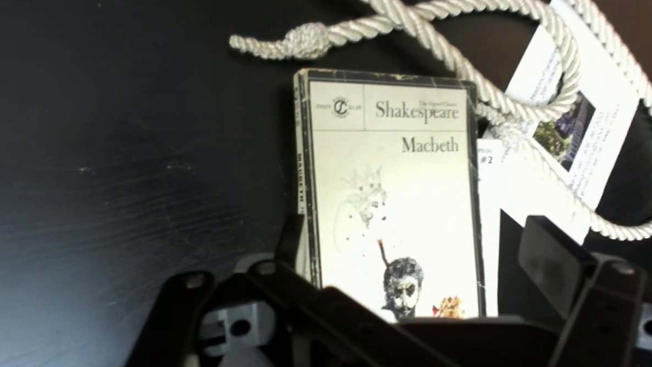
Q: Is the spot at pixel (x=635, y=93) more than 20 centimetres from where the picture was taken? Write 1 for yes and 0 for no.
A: 1
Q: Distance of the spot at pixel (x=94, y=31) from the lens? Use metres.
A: 0.186 metres.
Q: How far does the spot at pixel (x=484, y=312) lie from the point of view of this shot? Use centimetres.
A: 23.2 centimetres.
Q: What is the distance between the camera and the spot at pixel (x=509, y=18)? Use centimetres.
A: 28.7 centimetres.
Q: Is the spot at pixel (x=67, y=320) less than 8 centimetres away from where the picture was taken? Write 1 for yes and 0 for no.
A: 0
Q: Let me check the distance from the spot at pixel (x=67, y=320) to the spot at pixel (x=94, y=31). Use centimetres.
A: 13.0 centimetres.
